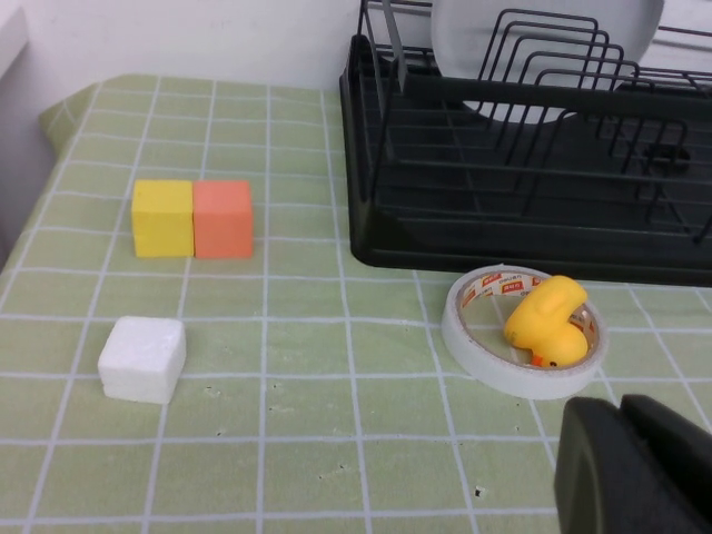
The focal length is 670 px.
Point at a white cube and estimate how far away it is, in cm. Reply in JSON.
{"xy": [142, 357], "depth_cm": 34.1}
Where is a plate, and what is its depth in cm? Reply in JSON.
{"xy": [467, 32], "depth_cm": 61.3}
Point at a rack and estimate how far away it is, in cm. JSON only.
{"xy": [501, 250], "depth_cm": 46.4}
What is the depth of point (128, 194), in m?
0.510
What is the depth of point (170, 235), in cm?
43.4
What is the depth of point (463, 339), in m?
0.394
